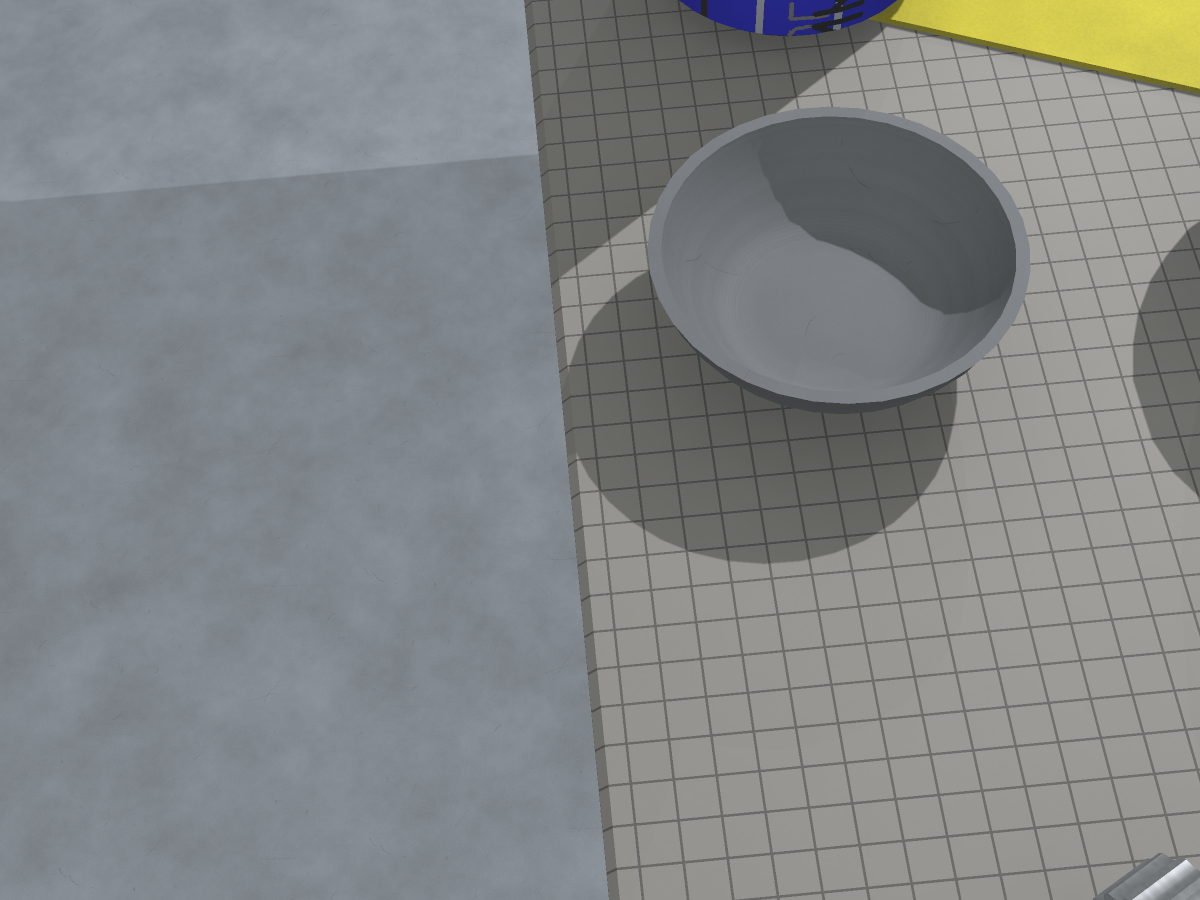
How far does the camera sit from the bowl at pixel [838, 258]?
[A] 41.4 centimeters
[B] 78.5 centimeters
[A] 41.4 centimeters
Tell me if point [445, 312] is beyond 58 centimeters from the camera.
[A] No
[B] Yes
[B] Yes
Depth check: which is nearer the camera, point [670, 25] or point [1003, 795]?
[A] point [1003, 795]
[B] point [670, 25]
[A] point [1003, 795]
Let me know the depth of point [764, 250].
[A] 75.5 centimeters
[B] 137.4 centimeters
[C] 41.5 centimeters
[C] 41.5 centimeters
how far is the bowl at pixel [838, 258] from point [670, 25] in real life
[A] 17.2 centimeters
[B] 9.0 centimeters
[B] 9.0 centimeters
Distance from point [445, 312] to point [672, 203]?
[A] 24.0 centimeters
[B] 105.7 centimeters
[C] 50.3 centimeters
[B] 105.7 centimeters
